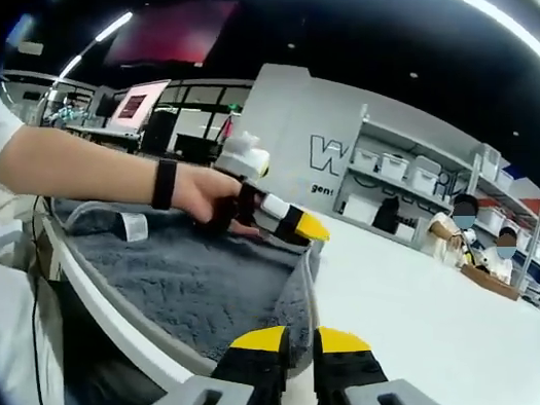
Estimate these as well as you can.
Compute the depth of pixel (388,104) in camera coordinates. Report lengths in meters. 2.49m
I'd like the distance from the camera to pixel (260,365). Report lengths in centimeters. 6cm
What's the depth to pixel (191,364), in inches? 4in
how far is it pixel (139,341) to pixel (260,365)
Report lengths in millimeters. 97mm
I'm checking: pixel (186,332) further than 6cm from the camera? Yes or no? Yes
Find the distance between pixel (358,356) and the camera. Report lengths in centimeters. 7cm
